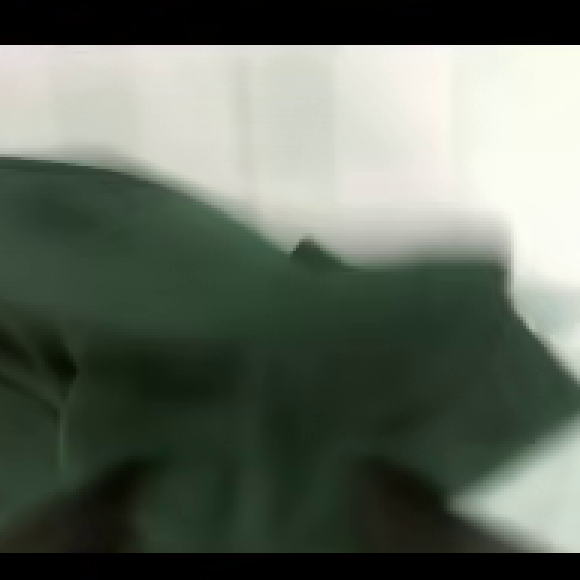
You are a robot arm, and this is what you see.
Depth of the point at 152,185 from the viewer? The point at 152,185 is at a depth of 11.7 in.
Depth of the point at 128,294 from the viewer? The point at 128,294 is at a depth of 11.1 in.
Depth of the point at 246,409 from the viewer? The point at 246,409 is at a depth of 10.9 in.
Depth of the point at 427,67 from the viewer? The point at 427,67 is at a depth of 10.1 in.
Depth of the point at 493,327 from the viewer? The point at 493,327 is at a depth of 10.0 in.
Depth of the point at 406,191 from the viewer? The point at 406,191 is at a depth of 10.5 in.
